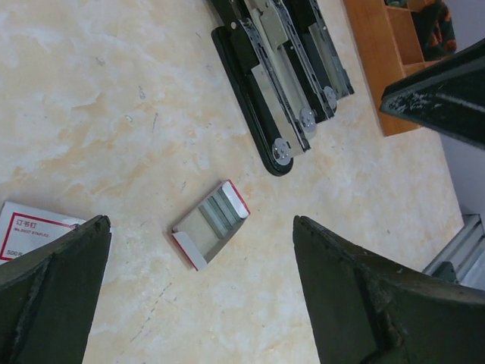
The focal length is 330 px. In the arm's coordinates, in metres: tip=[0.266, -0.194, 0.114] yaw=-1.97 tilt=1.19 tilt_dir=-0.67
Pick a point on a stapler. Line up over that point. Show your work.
Stapler: pixel (274, 45)
Where the gripper would land: (121, 237)
Offset right in the image: about 0.149 m
Offset up in the image: about 0.206 m
Image right, in the arm's axes = (cos(yaw), sin(yaw)) = (cos(-1.97), sin(-1.97)) = (-0.389, -0.921)
Image up, in the arm's axes = (-sin(yaw), cos(yaw)) = (0.921, -0.389)
Move = offset right * image right + offset up * image up = 0.149 * (-0.389, -0.921) + 0.206 * (0.921, -0.389) = (0.132, -0.217) m
New position = tip + move = (0.266, -0.194) + (0.132, -0.217) = (0.398, -0.411) m
Length of the move = sqrt(0.132^2 + (-0.217)^2) = 0.254 m
Lined up to begin with (within 0.02 m)? 0.254 >= 0.02, so no
